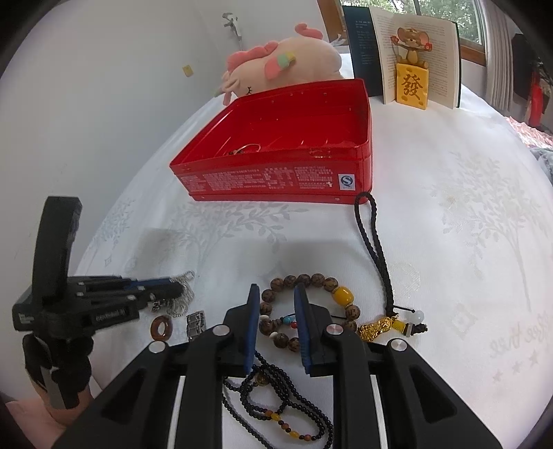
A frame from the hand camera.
Q1. How far does the spot at (234, 229) lie from the point of view of this shot? Use m.
A1. The depth is 0.235 m.

Q2. Estimate the distance that separates the spot at (400, 336) and the spot at (234, 229). Use m.
A2. Straight line: 0.195 m.

Q3. Find the depth of the spot at (422, 304). Use m.
A3. 0.128 m, roughly.

Q4. Is the spot at (399, 274) in front of the spot at (400, 336), as seen from the camera? True or false?
A4. False.

